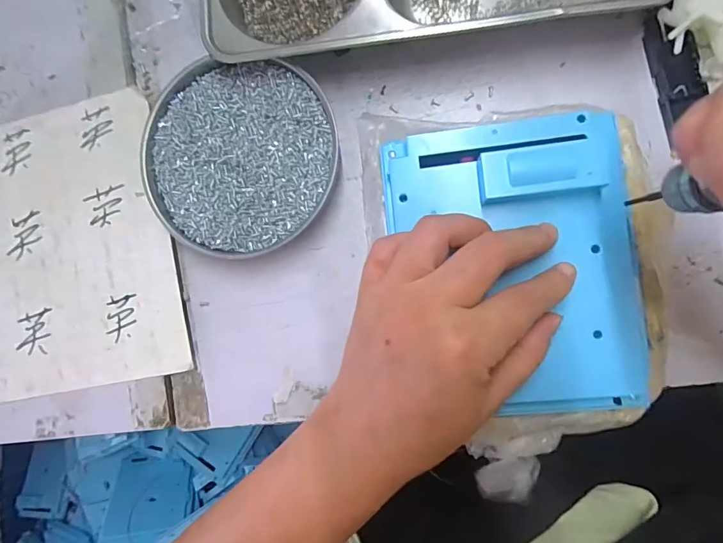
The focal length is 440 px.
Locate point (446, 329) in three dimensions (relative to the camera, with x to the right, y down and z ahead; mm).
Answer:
(36, 25, 188)

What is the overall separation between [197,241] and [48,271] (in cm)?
13.3

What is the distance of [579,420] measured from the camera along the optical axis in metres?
0.25

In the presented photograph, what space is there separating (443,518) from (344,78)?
0.36 metres

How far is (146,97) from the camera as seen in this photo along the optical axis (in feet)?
1.07

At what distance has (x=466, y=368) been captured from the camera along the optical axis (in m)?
0.18

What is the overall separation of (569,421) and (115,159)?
0.35 m

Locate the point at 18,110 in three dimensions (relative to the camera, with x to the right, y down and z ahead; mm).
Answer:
(-266, -125, 343)

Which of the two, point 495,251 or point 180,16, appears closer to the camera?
point 495,251

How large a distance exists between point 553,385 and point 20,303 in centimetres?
38.3

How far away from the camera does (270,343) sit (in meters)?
0.32

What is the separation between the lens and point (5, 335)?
1.120ft

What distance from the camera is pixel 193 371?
329mm

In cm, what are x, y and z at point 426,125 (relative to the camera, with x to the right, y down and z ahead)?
(3.9, -8.8, 26.7)

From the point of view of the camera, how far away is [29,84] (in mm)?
341

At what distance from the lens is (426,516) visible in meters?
0.38

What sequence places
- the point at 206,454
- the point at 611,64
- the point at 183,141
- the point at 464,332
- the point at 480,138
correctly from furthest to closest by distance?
the point at 206,454 → the point at 183,141 → the point at 611,64 → the point at 480,138 → the point at 464,332

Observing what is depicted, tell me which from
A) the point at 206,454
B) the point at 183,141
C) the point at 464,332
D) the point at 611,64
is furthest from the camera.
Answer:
the point at 206,454

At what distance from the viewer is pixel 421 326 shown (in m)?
0.19

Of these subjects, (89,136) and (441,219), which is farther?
(89,136)

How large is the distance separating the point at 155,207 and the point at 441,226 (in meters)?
0.21

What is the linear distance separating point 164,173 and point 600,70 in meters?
0.30

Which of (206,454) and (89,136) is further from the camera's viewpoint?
(206,454)
